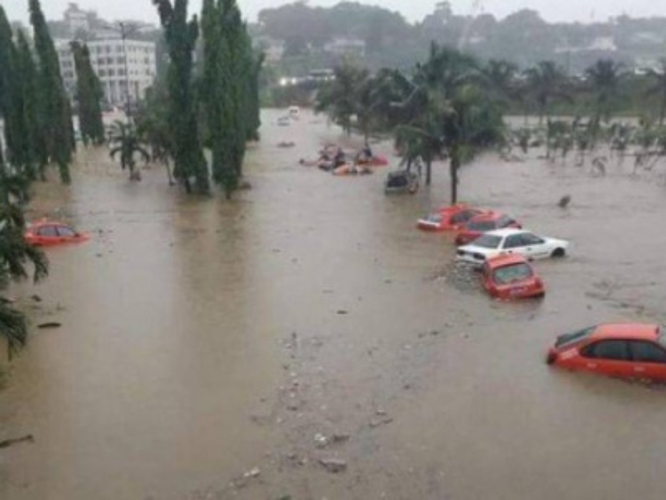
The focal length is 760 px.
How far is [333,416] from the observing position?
12.5m

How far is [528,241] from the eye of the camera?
22.7m

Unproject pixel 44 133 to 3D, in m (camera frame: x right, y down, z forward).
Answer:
(-16.33, -6.59, 42.18)

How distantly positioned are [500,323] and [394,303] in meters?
2.75

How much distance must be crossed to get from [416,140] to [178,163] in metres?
11.8

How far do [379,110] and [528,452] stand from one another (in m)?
35.6

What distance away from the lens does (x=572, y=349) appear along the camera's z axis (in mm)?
14307

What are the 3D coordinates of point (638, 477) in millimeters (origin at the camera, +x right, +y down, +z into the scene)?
(4098, 3063, 10645)

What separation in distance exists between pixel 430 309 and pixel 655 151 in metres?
36.4

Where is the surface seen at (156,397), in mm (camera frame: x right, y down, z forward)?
(-3095, 2603, 13270)

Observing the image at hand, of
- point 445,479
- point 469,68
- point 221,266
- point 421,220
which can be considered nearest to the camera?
point 445,479

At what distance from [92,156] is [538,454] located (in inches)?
2022

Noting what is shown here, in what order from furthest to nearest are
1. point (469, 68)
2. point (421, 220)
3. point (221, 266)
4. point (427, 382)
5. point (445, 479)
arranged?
point (469, 68) → point (421, 220) → point (221, 266) → point (427, 382) → point (445, 479)

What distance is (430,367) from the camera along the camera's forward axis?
1456 centimetres

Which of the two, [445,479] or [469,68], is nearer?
[445,479]

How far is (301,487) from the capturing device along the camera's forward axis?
10365mm

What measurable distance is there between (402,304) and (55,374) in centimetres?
829

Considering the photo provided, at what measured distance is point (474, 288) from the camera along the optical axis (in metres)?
20.0

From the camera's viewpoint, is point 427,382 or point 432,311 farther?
point 432,311

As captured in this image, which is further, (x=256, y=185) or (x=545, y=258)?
(x=256, y=185)

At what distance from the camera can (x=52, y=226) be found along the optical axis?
2584 cm

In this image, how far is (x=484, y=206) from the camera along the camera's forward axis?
33.5 metres

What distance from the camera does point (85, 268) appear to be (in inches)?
897
